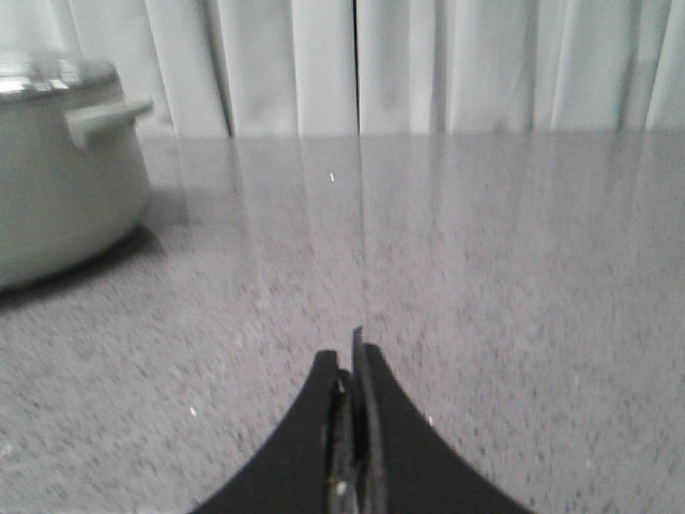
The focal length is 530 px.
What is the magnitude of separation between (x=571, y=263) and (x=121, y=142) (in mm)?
344

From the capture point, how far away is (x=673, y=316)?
1.025 ft

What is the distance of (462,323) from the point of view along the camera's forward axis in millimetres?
318

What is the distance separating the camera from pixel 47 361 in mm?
308

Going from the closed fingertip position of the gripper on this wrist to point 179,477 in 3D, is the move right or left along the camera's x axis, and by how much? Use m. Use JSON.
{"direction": "left", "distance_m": 0.071}

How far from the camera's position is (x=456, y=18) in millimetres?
682

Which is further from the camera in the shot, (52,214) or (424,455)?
(52,214)

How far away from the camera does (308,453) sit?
7.5cm

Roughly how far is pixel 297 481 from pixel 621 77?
76.5 centimetres

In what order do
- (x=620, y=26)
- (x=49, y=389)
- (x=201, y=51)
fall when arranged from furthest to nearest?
(x=201, y=51) > (x=620, y=26) > (x=49, y=389)

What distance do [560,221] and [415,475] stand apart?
0.42 m

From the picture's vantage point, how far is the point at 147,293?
1.222ft

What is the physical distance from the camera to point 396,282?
0.37 m

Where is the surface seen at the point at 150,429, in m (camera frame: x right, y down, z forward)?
(-0.090, 0.088, 0.253)

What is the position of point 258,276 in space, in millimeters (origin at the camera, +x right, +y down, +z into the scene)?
(-59, 24, 387)

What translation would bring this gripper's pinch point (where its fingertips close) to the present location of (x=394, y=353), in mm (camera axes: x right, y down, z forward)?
(28, 29, 178)

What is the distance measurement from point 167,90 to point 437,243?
53.5 cm

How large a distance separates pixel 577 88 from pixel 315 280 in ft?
1.70

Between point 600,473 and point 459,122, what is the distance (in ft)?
1.94

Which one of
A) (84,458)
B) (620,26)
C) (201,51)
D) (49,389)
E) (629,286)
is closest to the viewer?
(84,458)

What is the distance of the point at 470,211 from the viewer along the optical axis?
0.48m

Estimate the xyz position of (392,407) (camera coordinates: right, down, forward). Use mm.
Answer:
(9, 27, 87)

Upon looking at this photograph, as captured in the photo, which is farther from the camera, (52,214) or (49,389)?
(52,214)

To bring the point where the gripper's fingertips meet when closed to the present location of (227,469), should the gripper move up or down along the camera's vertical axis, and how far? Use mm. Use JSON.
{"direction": "down", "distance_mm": 65}

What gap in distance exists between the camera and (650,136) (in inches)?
26.40

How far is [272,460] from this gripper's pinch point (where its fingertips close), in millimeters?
45

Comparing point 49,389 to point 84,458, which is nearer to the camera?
point 84,458
